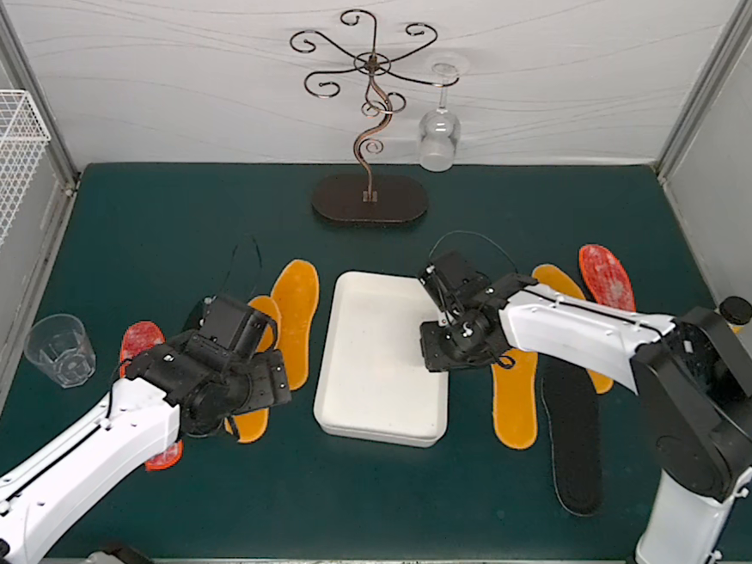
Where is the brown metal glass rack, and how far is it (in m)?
(339, 199), 1.183 m
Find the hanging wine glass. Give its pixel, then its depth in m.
(440, 130), 0.990 m
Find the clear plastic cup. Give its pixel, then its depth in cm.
(39, 337), 94.5 cm
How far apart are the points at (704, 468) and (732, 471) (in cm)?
2.3
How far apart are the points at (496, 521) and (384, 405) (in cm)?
21.3
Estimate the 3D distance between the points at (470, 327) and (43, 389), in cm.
64.7
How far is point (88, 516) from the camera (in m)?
0.50
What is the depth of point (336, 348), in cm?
99.3
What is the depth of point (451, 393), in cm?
90.4
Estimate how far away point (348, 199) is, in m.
1.17
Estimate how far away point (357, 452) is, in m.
0.90
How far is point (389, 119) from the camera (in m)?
1.02
